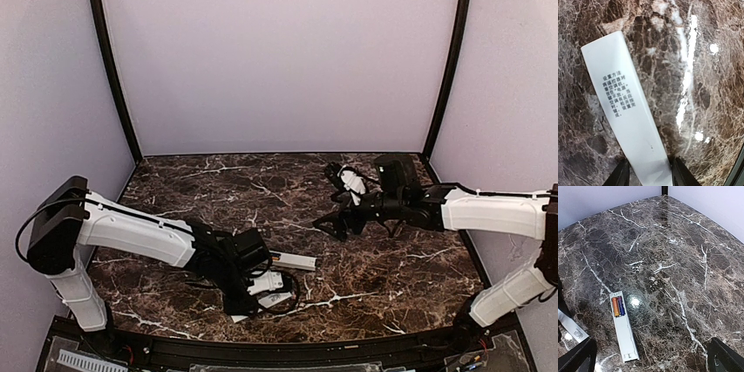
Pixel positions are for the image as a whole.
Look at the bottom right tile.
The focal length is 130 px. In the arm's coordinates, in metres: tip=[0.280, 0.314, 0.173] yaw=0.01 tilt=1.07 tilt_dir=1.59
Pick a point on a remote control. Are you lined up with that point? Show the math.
Remote control: at (626, 339)
Where the gripper would land if lowered straight down: (654, 356)
Offset right in the image ≈ -0.051 m
Offset up in the image ≈ 0.029 m
Image right, in the arm's axes = (cos(yaw), sin(yaw)) = (cos(0.01), sin(0.01)) = (1.000, 0.010)
Image up, in the arm's axes = (-sin(yaw), cos(yaw)) = (-0.010, 1.000)
Move = offset right × image right + offset up × image up = -0.051 × (1.000, 0.010) + 0.029 × (-0.010, 1.000) = (-0.051, 0.028) m
Target = tip + move = (0.280, 0.314) + (-0.051, 0.028) = (0.229, 0.342) m
Length of the move = √((-0.051)² + 0.028²) = 0.058 m
Lined up (within 0.02 m)? 0.058 ≥ 0.02, so no
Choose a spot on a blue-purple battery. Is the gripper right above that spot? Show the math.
Blue-purple battery: at (621, 306)
Where the gripper would land if lowered straight down: (654, 356)
Offset right in the image ≈ -0.067 m
Offset up in the image ≈ 0.098 m
Image right, in the arm's axes = (cos(yaw), sin(yaw)) = (cos(0.01), sin(0.01)) = (1.000, 0.010)
Image up, in the arm's axes = (-sin(yaw), cos(yaw)) = (-0.010, 1.000)
Move = offset right × image right + offset up × image up = -0.067 × (1.000, 0.010) + 0.098 × (-0.010, 1.000) = (-0.068, 0.097) m
Target = tip + move = (0.280, 0.314) + (-0.068, 0.097) = (0.212, 0.411) m
Length of the move = √((-0.068)² + 0.097²) = 0.118 m
Lined up (within 0.02 m)? 0.118 ≥ 0.02, so no
